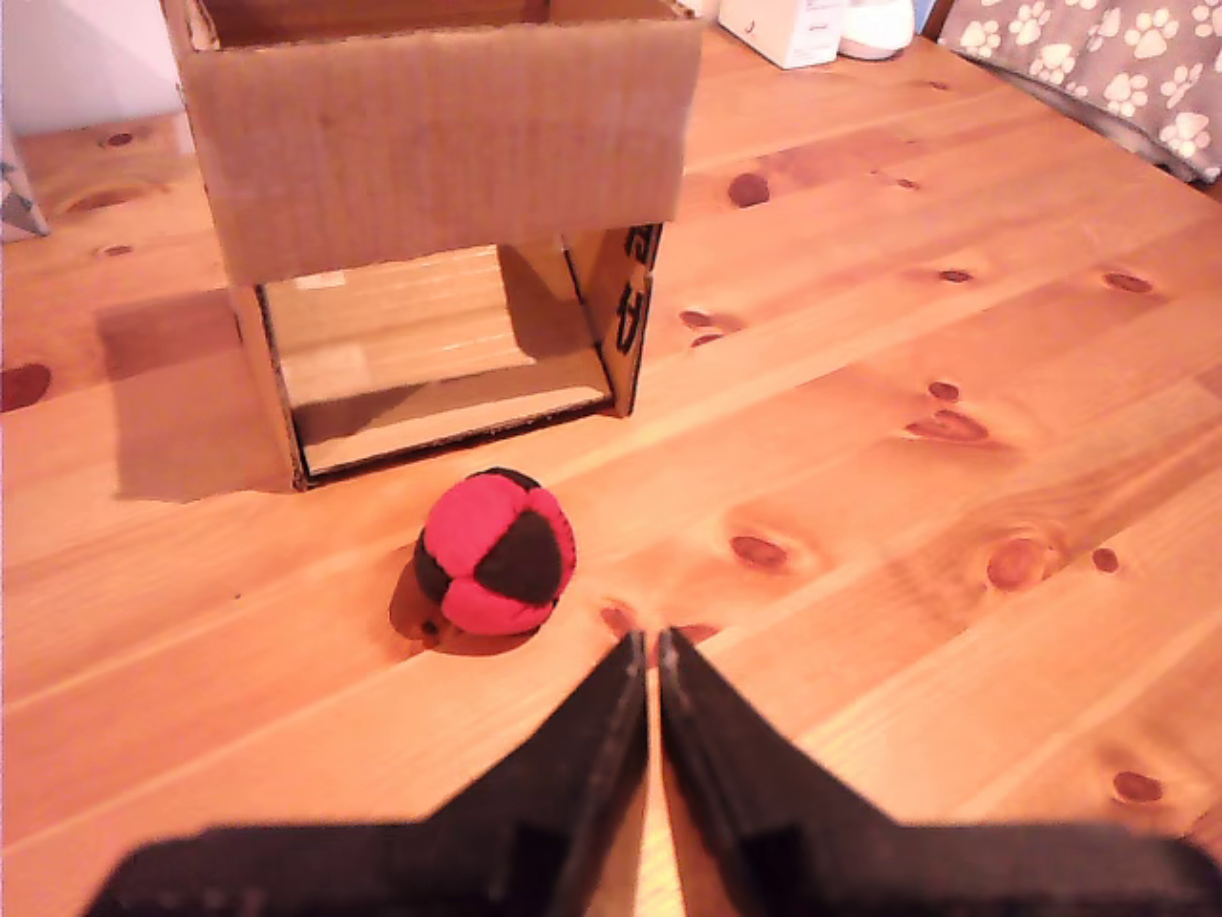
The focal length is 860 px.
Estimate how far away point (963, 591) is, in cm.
35.1
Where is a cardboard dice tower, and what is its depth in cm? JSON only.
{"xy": [449, 132], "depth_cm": 25.8}
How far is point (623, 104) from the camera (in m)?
0.274
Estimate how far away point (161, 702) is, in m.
0.286
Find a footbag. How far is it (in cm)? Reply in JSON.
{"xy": [499, 556], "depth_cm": 28.8}
